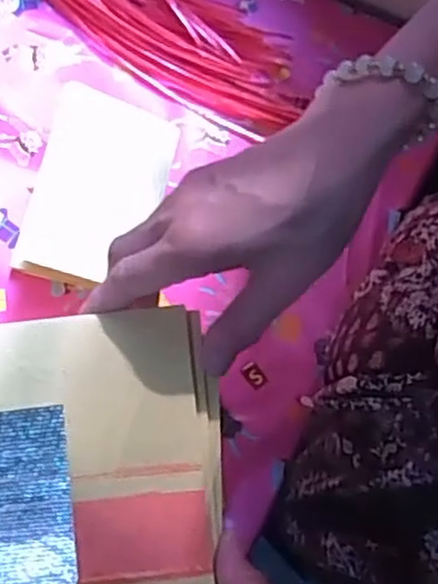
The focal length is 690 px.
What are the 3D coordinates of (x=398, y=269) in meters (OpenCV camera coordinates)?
(0.122, -0.016, 0.492)

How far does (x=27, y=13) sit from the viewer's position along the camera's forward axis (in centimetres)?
66.1

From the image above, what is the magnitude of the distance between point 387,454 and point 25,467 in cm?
22.0

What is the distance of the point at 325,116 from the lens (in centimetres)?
30.4

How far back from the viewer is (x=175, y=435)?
1.100 feet

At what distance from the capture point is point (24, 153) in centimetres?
64.2

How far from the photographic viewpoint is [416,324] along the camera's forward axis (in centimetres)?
44.2

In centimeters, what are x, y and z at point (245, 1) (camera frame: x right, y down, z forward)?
(2.4, -28.1, 67.1)

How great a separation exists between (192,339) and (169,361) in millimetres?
16

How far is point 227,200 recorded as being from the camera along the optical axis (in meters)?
0.300

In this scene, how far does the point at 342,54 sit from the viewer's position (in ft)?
2.231

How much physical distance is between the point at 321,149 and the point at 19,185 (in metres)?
0.409

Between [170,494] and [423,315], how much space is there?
0.202m

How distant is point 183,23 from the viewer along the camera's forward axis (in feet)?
2.152

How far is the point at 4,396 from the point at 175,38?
43.9 centimetres

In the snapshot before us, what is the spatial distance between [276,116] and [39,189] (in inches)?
9.07

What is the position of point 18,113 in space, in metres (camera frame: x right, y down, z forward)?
(-0.192, -0.170, 0.646)

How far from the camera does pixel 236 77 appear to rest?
2.139ft
